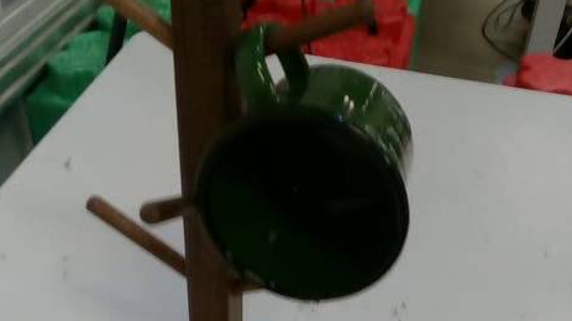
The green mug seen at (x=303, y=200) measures 3 in across.
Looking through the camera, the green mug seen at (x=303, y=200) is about 15 in away.
